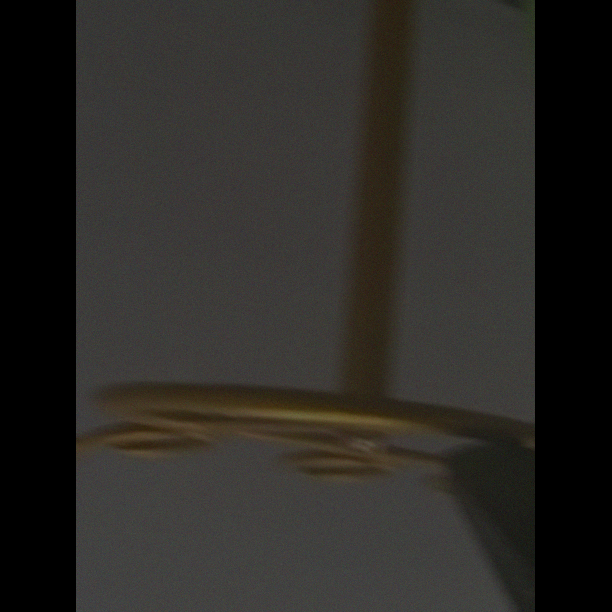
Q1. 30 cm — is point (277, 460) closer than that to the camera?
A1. No.

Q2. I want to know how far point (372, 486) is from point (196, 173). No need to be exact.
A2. 19 cm.

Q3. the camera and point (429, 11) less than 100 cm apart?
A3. Yes.

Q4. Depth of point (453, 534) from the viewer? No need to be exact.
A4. 55 cm.

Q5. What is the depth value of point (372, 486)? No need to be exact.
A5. 53 cm.

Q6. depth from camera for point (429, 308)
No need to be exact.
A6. 57 cm.

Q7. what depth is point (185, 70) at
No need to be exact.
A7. 50 cm.

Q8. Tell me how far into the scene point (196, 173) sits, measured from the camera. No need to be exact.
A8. 50 cm.

